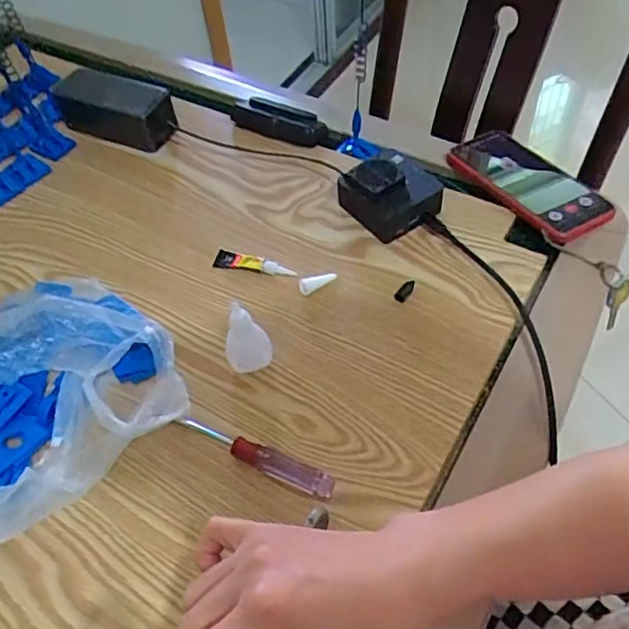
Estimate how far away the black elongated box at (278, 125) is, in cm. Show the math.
Opposite edges: (232, 108), (323, 134)
True size ≈ 10.3 cm
Apparent size = √((323 − 232)² + (134 − 108)²) = 95 px
Focal length ≈ 600 px
Depth = focal length × true size ÷ apparent size = 600 × 10.3 ÷ 95 = 65.1 cm
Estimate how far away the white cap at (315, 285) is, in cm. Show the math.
Opposite edges: (300, 293), (335, 273)
True size ≈ 3.6 cm
Apparent size = √((335 − 300)² + (293 − 273)²) = 40 px
Depth = focal length × true size ÷ apparent size = 600 × 3.6 ÷ 40 = 54.0 cm
